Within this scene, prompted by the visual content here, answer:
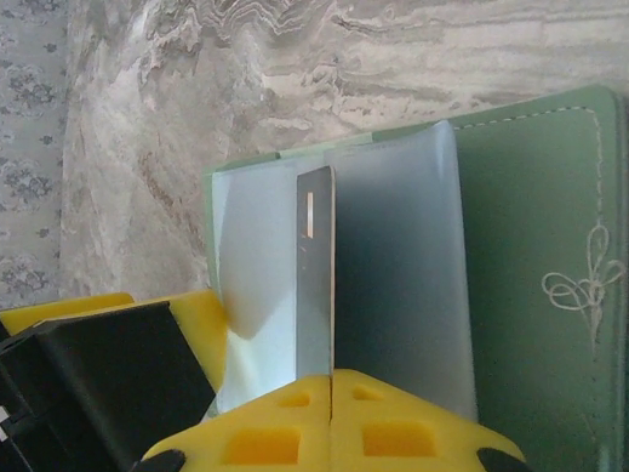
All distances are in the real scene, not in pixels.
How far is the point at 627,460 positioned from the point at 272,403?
0.06m

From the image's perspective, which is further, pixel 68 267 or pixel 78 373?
pixel 68 267

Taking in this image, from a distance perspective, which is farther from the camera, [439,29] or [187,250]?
[187,250]

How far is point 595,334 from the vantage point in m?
0.08

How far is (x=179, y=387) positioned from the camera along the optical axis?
0.15 metres

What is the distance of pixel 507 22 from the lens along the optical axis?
9.5 cm

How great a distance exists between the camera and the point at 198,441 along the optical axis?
68 mm

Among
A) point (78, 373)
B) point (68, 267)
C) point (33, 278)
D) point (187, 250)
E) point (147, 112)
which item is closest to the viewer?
point (78, 373)

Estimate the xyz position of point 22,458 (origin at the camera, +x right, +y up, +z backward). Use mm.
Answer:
(-76, -58, -127)

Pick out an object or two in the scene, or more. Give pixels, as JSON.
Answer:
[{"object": "black credit card", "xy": [315, 279]}]

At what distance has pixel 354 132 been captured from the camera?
0.13 m

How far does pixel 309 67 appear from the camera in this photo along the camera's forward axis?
152 millimetres

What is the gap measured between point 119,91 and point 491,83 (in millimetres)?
318

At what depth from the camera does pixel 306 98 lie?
153 mm

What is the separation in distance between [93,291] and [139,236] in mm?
137

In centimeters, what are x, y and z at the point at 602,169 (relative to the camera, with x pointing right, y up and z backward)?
(4.7, 1.1, -7.6)

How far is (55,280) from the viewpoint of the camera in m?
0.59
